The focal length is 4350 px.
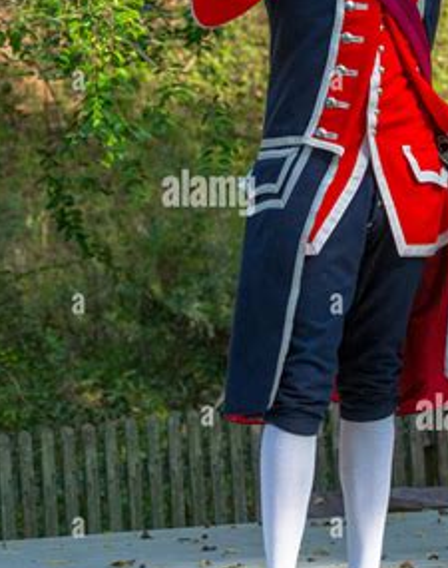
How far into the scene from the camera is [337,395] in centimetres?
1091

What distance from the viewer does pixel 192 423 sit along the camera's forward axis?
19.6 metres

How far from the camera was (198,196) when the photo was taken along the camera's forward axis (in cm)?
2585

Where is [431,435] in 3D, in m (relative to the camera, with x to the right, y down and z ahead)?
(0.98, 0.72, 20.67)

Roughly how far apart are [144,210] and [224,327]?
11.1 ft

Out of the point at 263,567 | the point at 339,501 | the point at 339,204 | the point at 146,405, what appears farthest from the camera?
the point at 146,405

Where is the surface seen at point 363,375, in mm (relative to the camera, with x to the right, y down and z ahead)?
(345, 227, 10778)

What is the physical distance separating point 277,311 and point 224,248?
1441cm

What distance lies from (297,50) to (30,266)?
1537 centimetres

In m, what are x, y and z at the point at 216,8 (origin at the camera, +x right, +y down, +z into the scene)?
(-0.02, -0.66, 10.39)

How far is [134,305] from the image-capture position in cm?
2370

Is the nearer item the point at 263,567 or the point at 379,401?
the point at 379,401

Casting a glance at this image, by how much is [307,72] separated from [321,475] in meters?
9.99

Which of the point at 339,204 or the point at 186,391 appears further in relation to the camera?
the point at 186,391

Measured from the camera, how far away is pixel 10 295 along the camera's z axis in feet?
73.1

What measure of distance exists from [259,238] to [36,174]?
18.5 metres

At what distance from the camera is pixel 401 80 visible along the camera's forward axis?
34.9ft

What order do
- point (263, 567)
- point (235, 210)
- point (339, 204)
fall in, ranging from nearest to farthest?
point (339, 204)
point (263, 567)
point (235, 210)

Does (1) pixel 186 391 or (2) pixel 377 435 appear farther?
(1) pixel 186 391

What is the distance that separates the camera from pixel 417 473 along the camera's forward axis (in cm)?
2050

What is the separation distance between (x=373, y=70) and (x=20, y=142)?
63.6 ft

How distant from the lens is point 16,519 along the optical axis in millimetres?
19557

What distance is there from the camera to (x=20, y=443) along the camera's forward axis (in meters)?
19.2
